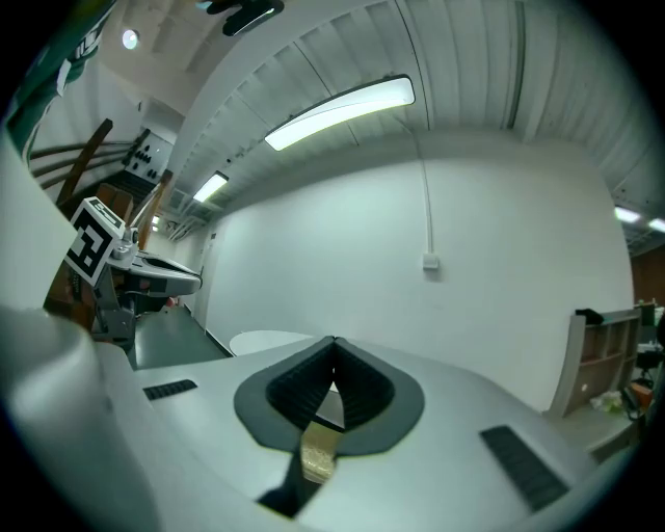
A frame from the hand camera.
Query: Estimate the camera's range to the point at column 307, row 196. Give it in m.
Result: Around 1.510 m
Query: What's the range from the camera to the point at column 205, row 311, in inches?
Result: Around 87.7 in
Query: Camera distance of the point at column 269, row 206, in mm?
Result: Around 1826 mm
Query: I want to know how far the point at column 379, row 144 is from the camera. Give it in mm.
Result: Around 1234 mm
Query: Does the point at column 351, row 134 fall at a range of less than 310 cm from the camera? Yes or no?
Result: Yes
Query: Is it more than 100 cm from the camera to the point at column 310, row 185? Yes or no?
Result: Yes
